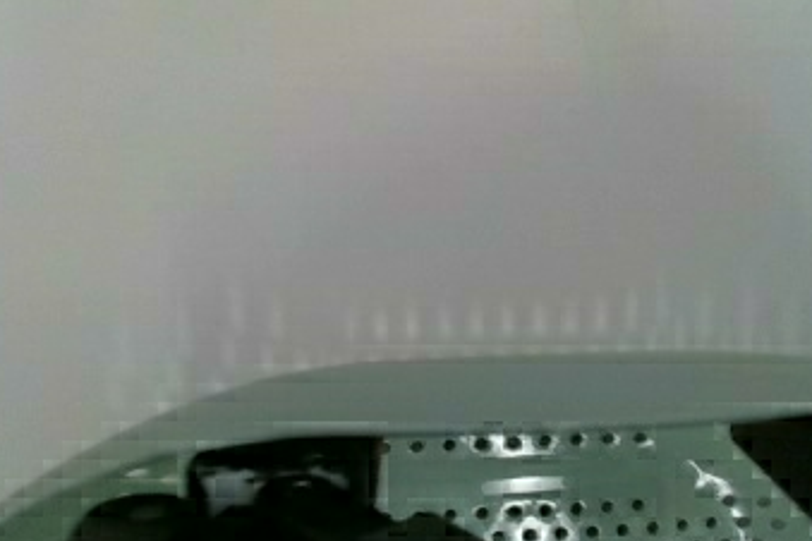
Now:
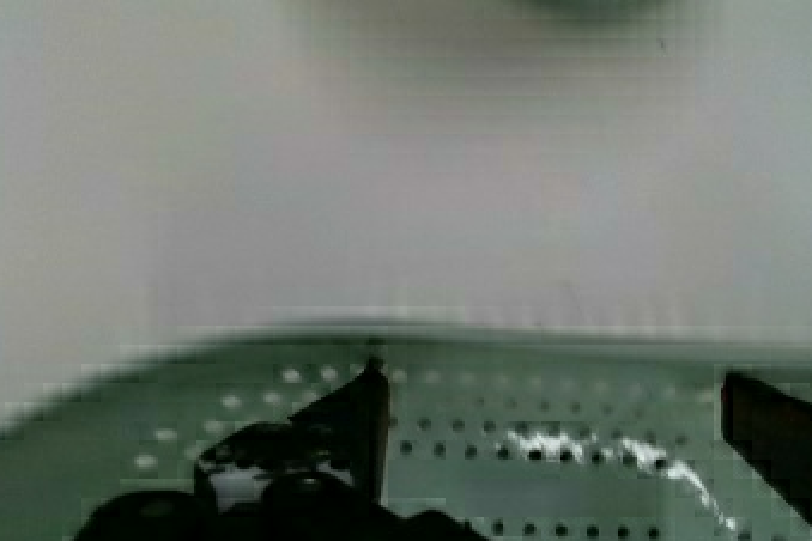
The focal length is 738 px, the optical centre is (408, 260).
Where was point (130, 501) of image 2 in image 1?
on the gripper
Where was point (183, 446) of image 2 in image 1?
out of view
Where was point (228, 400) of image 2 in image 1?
out of view
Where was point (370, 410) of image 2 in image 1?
on the gripper
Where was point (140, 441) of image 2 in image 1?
out of view
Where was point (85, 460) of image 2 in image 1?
out of view
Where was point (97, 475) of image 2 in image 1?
out of view
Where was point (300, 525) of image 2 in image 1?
on the gripper
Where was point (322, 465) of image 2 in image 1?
on the gripper
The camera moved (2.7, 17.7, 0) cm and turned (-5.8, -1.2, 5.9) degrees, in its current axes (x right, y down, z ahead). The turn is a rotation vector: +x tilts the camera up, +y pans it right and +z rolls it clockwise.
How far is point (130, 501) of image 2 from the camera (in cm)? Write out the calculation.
In image 1: it moves with the camera, so can't triangulate
Depth by eye: about 9.9 cm
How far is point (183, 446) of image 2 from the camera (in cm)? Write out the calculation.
In image 1: out of view, so can't triangulate
Depth by eye: about 19.0 cm
